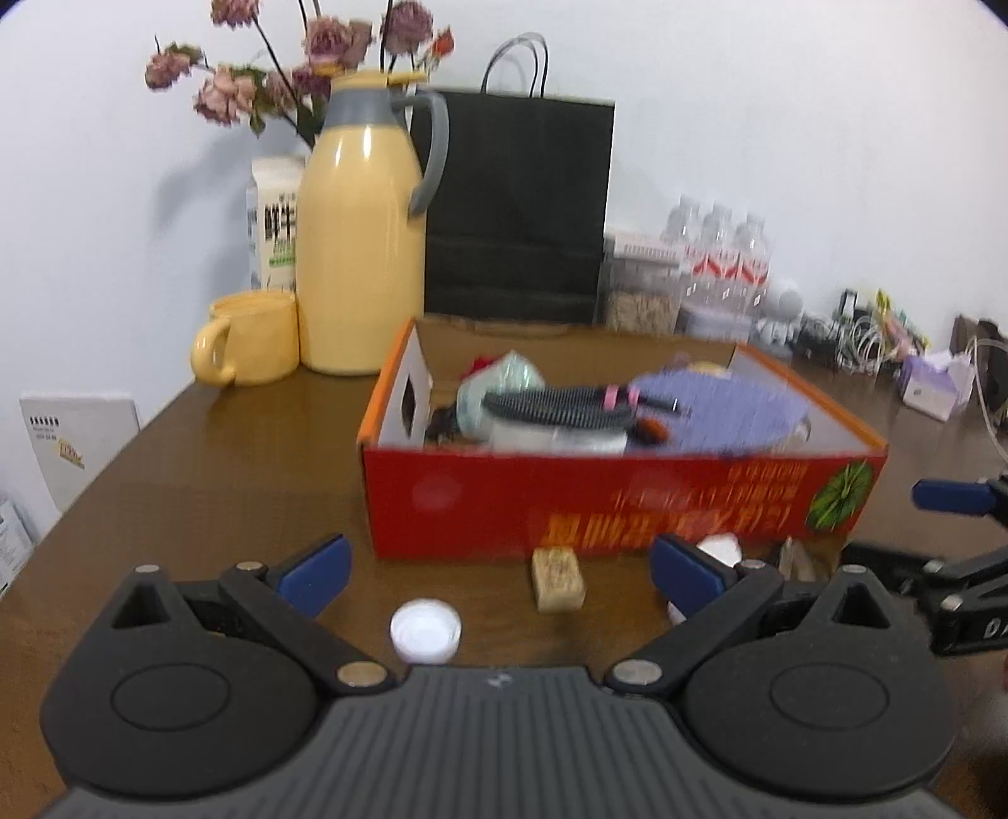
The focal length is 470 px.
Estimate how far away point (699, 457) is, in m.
0.216
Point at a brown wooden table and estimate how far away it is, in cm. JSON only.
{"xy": [208, 453], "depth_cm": 31.1}
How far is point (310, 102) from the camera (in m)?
0.458
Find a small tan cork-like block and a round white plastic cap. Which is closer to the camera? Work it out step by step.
Small tan cork-like block: at (557, 578), depth ≈ 22.1 cm
Round white plastic cap: at (425, 630), depth ≈ 18.7 cm
Comparison: 18.7 < 22.1
Answer: round white plastic cap
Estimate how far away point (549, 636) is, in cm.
20.0
